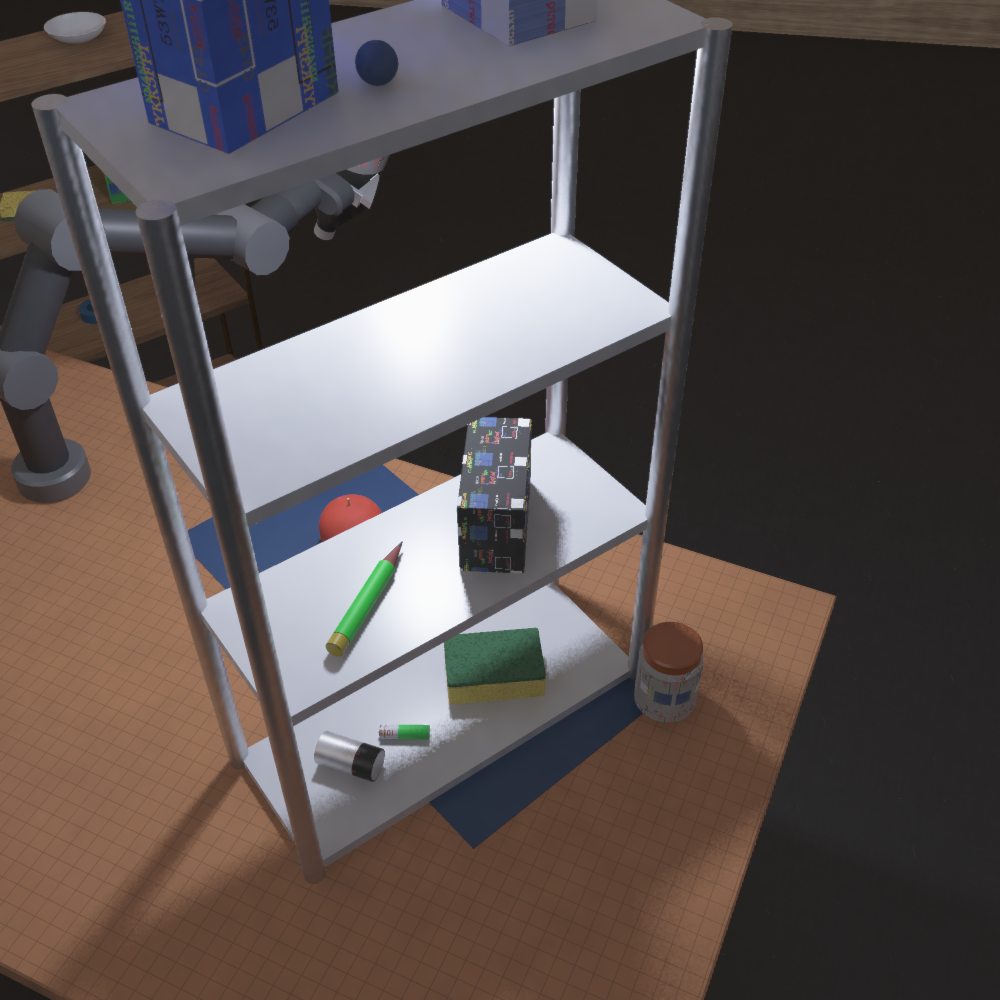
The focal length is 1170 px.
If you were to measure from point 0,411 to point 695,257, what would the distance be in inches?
42.11

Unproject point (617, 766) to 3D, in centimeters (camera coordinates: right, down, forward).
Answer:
(11.7, 26.5, 116.1)

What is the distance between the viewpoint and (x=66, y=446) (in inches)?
56.64

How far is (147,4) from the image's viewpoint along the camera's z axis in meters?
0.605

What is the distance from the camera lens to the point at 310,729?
1.179 m

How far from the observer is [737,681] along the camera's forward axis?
123.5cm

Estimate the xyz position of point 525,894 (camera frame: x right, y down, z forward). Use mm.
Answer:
(23, 360, 1065)

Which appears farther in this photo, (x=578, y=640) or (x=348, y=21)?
(x=578, y=640)

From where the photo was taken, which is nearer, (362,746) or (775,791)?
(362,746)

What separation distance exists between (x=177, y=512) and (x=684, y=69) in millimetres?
3224

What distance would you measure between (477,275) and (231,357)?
1.774 metres

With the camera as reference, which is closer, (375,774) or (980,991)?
(375,774)

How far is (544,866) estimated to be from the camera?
1085mm

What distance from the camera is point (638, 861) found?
1088mm

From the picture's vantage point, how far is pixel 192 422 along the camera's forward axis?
27.00 inches

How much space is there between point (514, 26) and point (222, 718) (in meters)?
0.681

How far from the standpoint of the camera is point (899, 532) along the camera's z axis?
2.240 m

